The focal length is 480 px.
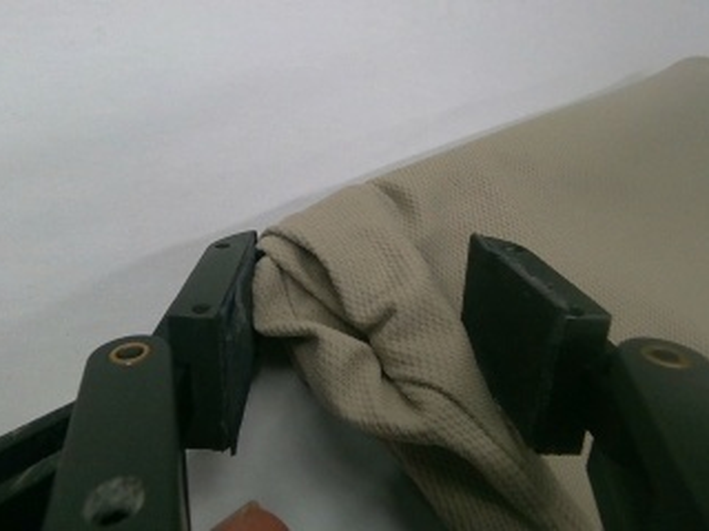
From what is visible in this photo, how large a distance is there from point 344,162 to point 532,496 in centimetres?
9.3

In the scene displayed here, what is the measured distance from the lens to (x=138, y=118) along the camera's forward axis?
124 mm

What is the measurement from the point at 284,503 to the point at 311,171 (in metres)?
0.08

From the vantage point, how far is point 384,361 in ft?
0.30

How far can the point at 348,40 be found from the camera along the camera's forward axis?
16.2 cm

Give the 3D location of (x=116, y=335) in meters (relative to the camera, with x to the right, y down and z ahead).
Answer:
(-0.050, 0.015, 0.098)

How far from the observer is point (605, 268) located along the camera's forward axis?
13.2 centimetres

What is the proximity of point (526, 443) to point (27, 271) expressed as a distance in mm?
103

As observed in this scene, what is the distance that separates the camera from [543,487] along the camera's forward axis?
3.38 inches

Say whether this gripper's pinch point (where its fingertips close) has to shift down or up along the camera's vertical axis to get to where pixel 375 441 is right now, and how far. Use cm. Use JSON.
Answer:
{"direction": "down", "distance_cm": 3.2}

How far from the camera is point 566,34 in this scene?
0.20 metres

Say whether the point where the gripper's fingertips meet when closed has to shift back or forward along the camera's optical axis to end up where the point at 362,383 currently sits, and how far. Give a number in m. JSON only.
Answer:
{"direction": "back", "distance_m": 0.024}

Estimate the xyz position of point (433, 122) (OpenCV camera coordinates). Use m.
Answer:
(0.024, -0.045, 0.155)

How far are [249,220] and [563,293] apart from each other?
2.94 inches

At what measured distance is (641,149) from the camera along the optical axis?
17.0 centimetres

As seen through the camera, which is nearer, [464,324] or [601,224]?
[464,324]

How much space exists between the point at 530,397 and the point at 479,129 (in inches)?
4.15

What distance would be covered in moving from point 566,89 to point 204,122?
0.432 feet

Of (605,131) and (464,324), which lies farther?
(605,131)

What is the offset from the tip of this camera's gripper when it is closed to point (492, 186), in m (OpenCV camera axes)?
(0.036, -0.023, 0.020)

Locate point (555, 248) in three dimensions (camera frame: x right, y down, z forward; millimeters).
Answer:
(52, -4, 130)

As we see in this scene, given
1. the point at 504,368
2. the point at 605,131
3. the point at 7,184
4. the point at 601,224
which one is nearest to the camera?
the point at 504,368

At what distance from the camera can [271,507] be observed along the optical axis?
0.305 feet

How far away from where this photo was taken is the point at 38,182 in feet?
0.35

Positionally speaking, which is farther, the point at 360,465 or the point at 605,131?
the point at 605,131

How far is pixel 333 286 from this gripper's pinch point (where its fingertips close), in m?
0.02

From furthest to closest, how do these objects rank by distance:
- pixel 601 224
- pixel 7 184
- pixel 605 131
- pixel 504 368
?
pixel 605 131 → pixel 601 224 → pixel 7 184 → pixel 504 368
